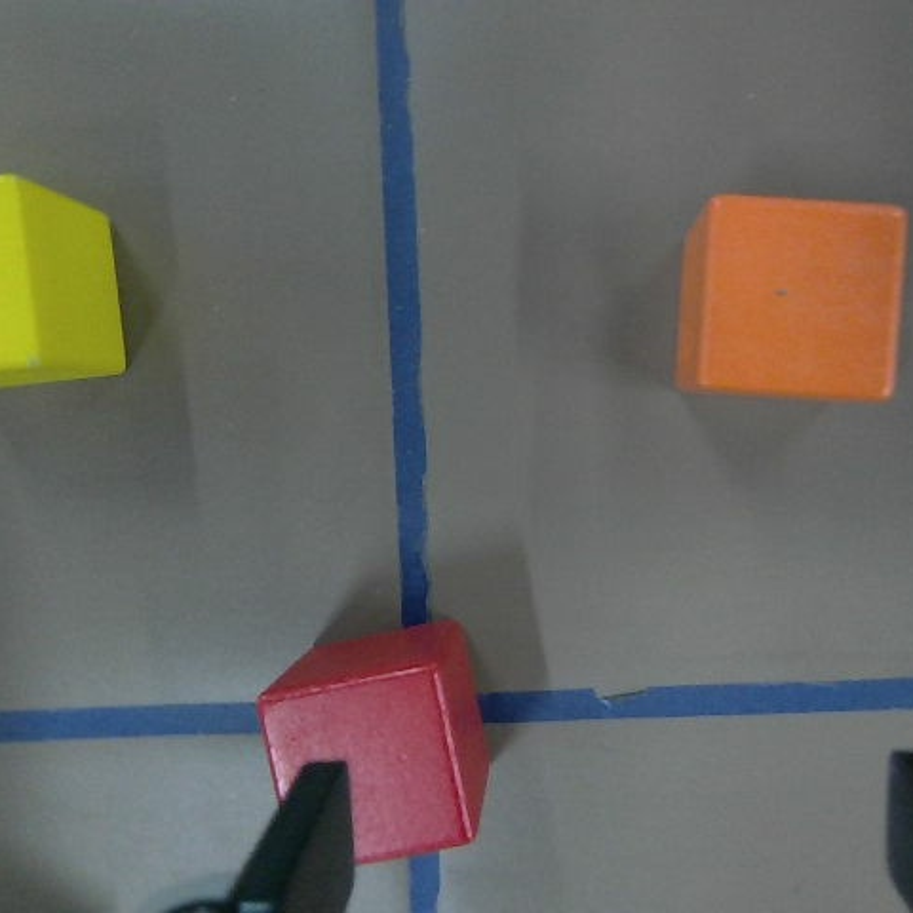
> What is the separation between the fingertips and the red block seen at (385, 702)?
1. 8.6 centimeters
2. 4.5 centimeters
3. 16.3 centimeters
1
